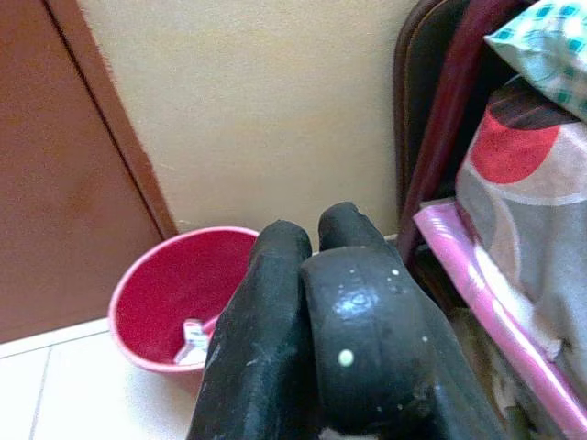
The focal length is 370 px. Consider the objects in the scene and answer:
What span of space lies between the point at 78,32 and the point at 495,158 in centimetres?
54.9

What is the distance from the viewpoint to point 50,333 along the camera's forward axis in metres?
0.88

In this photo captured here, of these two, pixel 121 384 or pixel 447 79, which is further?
pixel 121 384

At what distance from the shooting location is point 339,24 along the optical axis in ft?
1.71

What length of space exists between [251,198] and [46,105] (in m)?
0.36

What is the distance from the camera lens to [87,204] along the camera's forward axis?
647 mm

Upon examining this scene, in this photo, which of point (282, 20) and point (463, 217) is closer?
point (282, 20)

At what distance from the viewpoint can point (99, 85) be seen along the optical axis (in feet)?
1.67

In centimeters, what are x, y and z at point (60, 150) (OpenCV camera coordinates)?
(-35.6, -10.0, 56.4)

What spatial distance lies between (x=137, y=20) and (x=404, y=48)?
0.36 meters

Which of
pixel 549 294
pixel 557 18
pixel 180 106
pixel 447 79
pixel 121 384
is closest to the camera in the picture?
pixel 557 18

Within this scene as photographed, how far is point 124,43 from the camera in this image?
484mm

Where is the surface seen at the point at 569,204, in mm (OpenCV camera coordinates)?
(287, -12, 390)

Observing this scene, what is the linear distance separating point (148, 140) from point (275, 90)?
21.8cm

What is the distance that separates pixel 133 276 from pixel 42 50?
359 mm

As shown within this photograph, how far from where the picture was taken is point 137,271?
64.6 centimetres

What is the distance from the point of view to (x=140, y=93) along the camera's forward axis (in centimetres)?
53.5

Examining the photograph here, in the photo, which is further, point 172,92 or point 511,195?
point 172,92

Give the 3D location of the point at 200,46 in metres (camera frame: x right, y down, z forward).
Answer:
(-0.129, -0.231, 0.505)

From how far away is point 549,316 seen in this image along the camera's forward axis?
1.427 feet

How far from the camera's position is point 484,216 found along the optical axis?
0.53 meters

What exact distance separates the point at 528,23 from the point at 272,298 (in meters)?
0.47

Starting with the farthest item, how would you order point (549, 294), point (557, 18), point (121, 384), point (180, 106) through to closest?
point (121, 384) > point (180, 106) > point (549, 294) > point (557, 18)
